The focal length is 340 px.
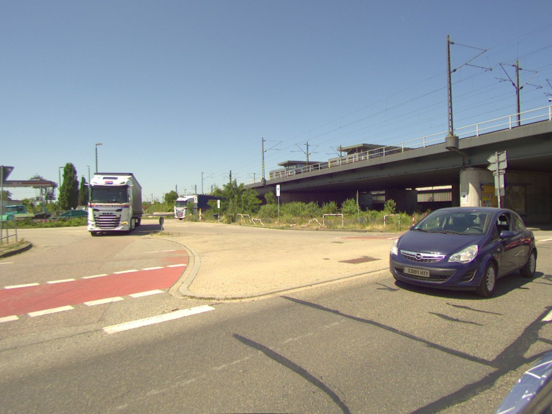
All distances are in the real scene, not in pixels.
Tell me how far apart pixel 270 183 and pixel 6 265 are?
187ft

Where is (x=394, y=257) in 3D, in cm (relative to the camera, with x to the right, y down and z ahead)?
(216, 89, 639)

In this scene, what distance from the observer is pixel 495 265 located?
5.91 m

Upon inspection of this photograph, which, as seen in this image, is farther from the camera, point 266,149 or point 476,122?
point 266,149

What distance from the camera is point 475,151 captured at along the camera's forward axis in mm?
29519

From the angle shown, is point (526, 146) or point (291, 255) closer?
point (291, 255)

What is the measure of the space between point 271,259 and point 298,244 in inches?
182

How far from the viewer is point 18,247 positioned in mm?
12522

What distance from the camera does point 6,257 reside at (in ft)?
34.8

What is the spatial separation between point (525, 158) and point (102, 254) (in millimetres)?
30326

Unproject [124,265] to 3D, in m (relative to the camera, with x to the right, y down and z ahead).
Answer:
(-4.05, 1.51, 8.98)

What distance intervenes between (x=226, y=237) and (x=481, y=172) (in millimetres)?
22503

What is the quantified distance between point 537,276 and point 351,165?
34973 millimetres

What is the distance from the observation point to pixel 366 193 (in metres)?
81.0

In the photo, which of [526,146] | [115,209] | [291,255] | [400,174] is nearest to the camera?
[291,255]

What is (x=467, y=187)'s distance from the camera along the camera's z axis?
29.3 metres

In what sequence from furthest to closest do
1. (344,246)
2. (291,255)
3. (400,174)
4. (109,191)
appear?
(400,174)
(109,191)
(344,246)
(291,255)

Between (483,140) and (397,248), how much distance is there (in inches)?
967

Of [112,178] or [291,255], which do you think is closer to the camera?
[291,255]

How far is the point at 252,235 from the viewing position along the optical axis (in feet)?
66.8

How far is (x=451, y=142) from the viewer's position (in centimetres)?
2812

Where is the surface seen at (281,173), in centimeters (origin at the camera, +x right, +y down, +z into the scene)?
(87, -572, 6070)

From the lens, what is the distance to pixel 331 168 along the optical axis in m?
45.9
